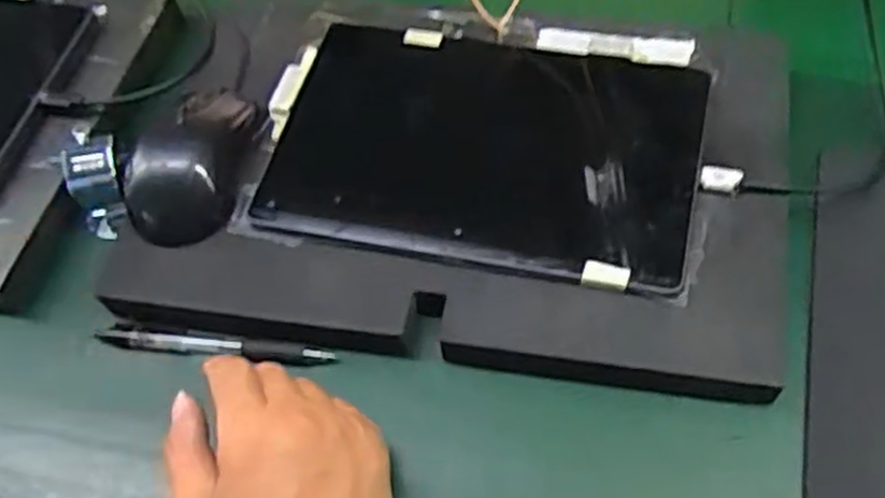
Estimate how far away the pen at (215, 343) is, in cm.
44.2
